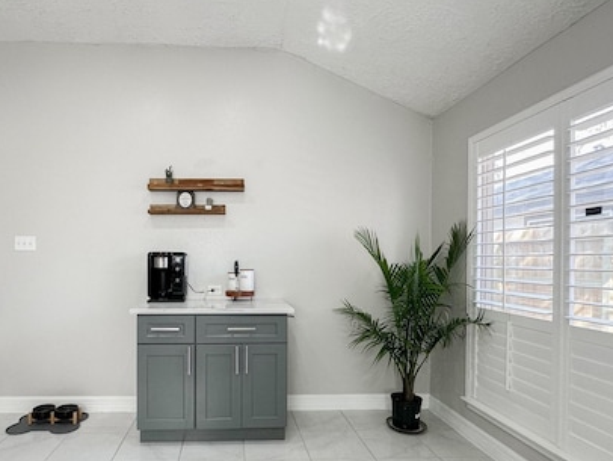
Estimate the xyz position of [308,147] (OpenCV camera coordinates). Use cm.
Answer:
(0, -67, 346)

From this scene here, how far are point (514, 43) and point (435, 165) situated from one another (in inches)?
45.6

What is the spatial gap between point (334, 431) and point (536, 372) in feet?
4.49

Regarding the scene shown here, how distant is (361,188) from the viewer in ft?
11.5

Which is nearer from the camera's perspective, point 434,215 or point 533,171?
point 533,171

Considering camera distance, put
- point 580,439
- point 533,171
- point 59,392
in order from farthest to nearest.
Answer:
1. point 59,392
2. point 533,171
3. point 580,439

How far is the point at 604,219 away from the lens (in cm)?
200

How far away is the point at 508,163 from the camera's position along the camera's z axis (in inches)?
106

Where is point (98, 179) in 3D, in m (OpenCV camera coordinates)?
(-1.68, -0.41, 3.14)

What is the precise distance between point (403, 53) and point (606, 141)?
1.40 meters

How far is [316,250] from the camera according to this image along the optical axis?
3.39m

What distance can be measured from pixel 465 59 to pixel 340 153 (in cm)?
108

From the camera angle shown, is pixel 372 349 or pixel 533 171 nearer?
pixel 533 171

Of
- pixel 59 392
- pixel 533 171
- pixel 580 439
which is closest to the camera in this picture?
pixel 580 439

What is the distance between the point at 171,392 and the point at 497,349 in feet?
6.98

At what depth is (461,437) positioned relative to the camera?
289cm

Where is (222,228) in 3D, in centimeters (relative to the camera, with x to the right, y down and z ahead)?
(-70, 0, 327)

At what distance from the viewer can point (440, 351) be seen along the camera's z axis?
11.0 ft

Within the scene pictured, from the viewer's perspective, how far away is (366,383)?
11.1ft

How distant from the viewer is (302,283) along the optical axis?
3342 mm

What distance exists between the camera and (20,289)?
296cm

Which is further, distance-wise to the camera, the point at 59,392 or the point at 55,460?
the point at 59,392

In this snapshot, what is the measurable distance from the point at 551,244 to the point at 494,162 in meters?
0.75
